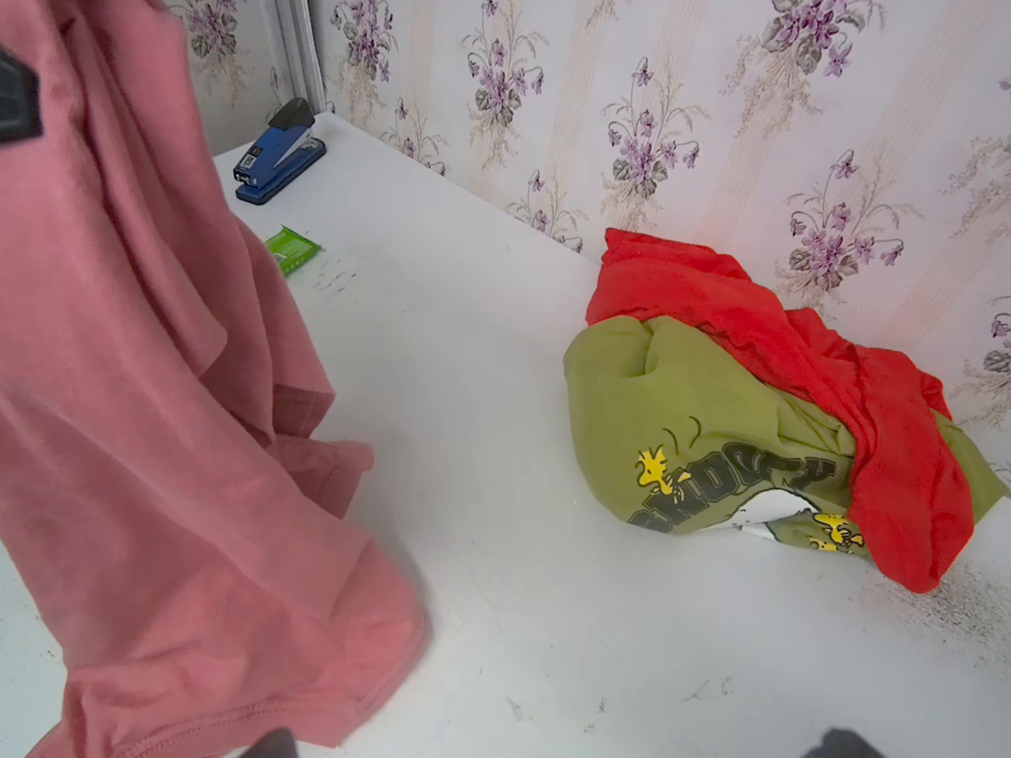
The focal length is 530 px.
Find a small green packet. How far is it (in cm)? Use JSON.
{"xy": [294, 248], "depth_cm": 60.1}
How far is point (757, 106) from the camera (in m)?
0.54
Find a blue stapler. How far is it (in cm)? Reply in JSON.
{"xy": [283, 152], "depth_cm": 67.6}
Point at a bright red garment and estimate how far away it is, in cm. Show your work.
Position in the image: (663, 277)
Endpoints: (619, 230), (972, 528)
Apparent size = sqrt((972 - 619)^2 + (528 - 230)^2) = 462 px
Actual size ≈ 47.8 cm
Depth = focal length * actual size / apparent size = 530 * 47.8 / 462 = 54.8 cm
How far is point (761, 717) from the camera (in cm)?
40.2
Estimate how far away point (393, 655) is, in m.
0.37
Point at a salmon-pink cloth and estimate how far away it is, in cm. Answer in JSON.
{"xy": [120, 360], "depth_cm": 16.9}
